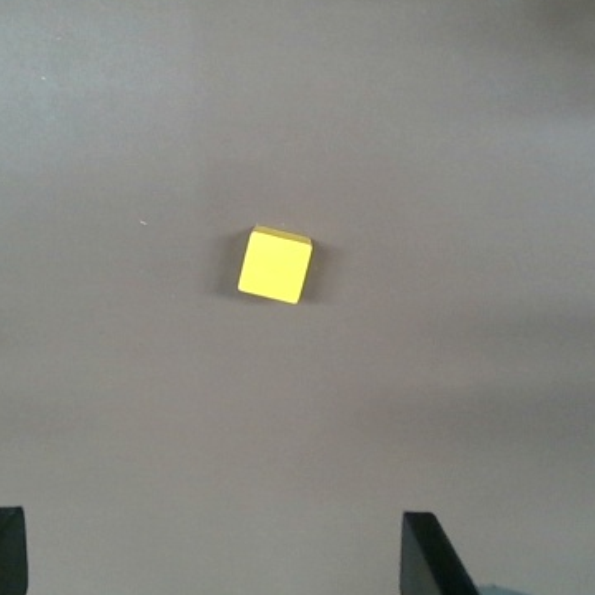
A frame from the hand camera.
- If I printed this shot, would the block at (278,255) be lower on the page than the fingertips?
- No
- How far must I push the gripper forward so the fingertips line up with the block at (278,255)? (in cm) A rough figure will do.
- 35 centimetres
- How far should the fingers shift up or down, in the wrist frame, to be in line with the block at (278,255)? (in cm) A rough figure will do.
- Up: 5 centimetres
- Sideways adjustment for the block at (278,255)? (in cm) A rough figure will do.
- Right: 3 centimetres
